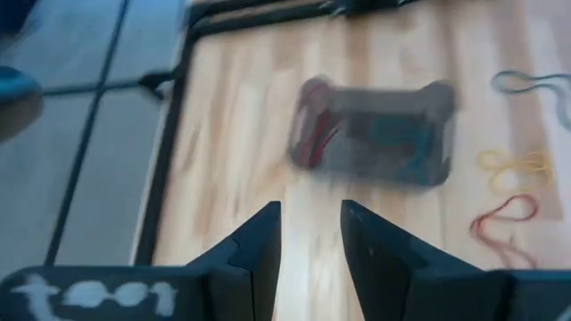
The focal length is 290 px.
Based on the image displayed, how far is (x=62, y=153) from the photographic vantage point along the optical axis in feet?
6.385

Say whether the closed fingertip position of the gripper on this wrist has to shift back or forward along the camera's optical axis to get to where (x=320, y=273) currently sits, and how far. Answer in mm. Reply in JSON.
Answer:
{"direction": "forward", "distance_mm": 291}

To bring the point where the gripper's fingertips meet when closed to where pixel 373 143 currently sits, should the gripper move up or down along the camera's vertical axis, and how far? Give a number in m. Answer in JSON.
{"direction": "up", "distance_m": 0.049}

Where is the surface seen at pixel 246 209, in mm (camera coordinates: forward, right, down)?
(463, -65, 75)

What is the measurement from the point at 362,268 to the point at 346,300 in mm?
337

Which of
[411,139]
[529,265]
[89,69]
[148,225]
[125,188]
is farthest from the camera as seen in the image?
[89,69]

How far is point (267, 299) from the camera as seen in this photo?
0.242 feet

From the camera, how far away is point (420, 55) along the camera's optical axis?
458 mm

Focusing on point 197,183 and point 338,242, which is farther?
point 197,183

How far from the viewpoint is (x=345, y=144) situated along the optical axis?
44.5 centimetres

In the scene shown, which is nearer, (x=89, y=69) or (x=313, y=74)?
(x=313, y=74)

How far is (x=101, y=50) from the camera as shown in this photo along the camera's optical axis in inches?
85.65

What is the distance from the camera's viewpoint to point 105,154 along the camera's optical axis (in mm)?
1817

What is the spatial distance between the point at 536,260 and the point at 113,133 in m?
2.098

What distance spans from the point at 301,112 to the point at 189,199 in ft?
0.812

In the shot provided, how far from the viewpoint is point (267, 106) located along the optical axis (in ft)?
1.684

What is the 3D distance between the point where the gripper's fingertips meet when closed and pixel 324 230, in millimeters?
321

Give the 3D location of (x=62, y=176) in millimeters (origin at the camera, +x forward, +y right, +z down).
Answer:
(1876, -1473, 84)

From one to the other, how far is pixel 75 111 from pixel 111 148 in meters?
0.535

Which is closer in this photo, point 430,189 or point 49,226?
point 430,189

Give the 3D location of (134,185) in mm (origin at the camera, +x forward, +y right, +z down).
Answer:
(1673, -891, 126)

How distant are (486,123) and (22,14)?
12.088ft

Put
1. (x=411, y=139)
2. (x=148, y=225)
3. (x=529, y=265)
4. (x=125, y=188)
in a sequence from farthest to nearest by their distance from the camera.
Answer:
(x=125, y=188) → (x=148, y=225) → (x=411, y=139) → (x=529, y=265)

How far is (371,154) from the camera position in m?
0.429

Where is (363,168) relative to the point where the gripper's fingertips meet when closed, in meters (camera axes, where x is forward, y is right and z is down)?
(0.316, 0.102, -0.011)

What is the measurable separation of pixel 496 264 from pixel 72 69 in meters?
2.800

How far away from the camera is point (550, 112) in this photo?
0.379m
